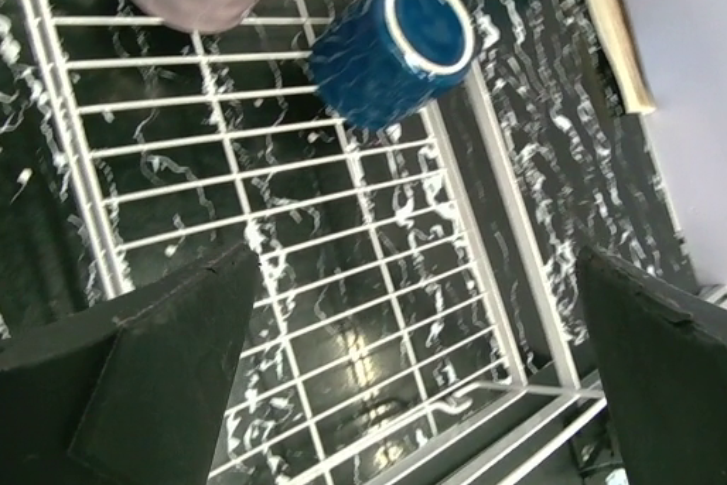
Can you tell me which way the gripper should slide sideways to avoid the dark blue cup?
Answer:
Right
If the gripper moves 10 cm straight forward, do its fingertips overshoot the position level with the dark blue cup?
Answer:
No
